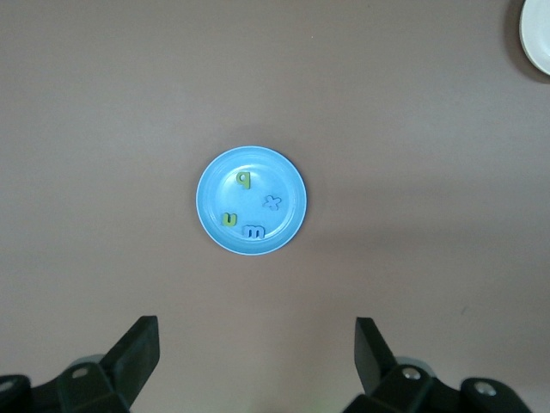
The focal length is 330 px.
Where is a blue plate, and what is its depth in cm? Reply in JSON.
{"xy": [251, 191], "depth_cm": 62.0}
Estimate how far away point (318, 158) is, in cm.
61.6
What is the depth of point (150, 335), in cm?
14.3
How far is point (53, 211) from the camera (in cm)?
63.1
